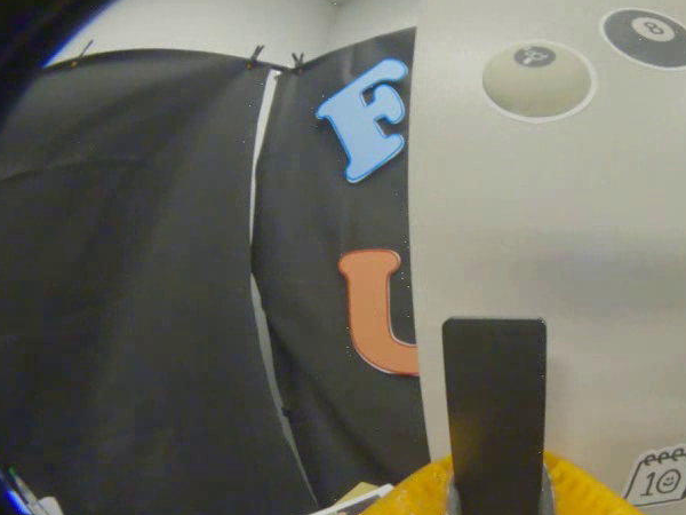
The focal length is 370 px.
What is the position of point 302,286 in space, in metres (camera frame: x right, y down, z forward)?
(-0.125, 0.095, 1.138)

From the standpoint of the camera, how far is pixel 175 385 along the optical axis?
95.1 cm

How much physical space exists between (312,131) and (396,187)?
423 millimetres

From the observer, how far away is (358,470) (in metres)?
0.993

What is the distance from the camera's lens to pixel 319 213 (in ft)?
3.679

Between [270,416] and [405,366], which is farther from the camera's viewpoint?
[270,416]

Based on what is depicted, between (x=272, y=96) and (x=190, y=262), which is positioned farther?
(x=272, y=96)

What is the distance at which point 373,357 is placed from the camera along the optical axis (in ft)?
3.158

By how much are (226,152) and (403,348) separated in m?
0.920

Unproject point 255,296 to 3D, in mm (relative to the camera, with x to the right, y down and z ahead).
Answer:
(-299, 135, 1236)

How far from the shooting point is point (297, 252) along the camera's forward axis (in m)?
1.157

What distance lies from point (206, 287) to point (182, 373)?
0.288 m

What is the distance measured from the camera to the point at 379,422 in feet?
3.103

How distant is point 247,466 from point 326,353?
51.4 cm

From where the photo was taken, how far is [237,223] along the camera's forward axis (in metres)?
1.208

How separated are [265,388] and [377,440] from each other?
0.427 meters

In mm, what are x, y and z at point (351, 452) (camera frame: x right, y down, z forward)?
(-19, 661, 1006)

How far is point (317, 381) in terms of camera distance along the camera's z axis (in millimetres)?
1089

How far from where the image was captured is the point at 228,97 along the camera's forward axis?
3.892ft

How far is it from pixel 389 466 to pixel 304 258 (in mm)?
737
